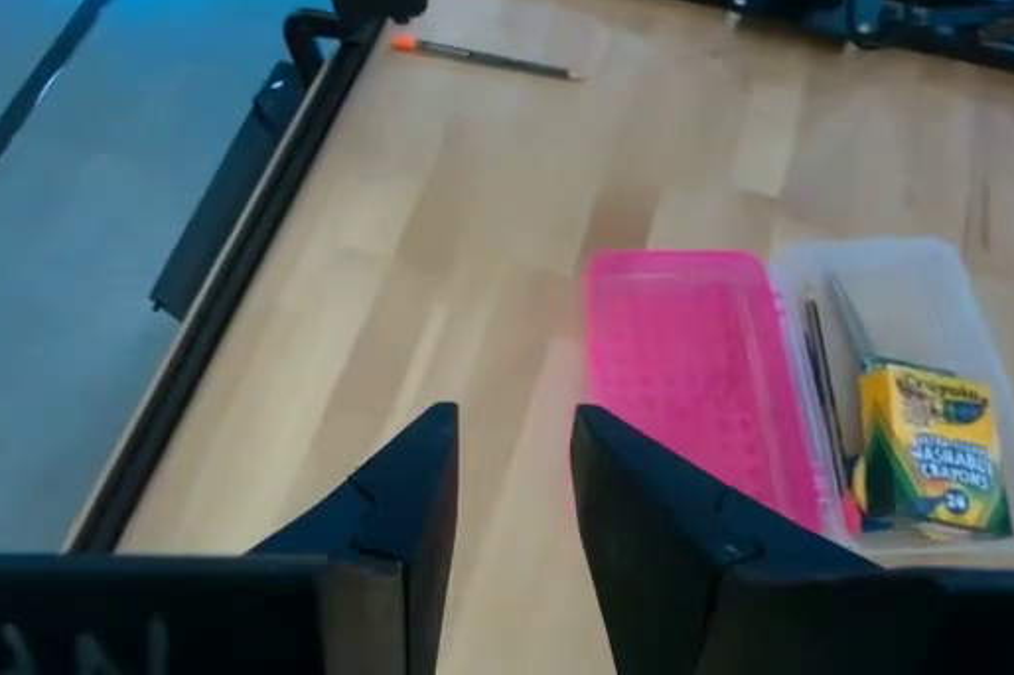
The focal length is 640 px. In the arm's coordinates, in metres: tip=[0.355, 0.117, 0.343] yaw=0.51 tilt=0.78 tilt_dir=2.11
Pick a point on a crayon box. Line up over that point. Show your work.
Crayon box: at (932, 449)
Where the gripper would land: (497, 570)
Gap right in the picture ≈ 0.274 m
Gap up in the picture ≈ 0.064 m
Picture right, in the arm's axes = (cos(yaw), sin(yaw)) = (cos(0.51), sin(0.51)) = (0.873, 0.488)
Picture up, in the arm's axes = (-sin(yaw), cos(yaw)) = (-0.488, 0.873)
Move = gap right × picture right + gap up × picture up = 0.274 × (0.873, 0.488) + 0.064 × (-0.488, 0.873) = (0.208, 0.190) m
New position = tip + move = (0.355, 0.117) + (0.208, 0.190) = (0.563, 0.307) m
Length of the move = √(0.208² + 0.190²) = 0.282 m
Lined up before the move (within 0.02 m)? 0.282 ≥ 0.02, so no
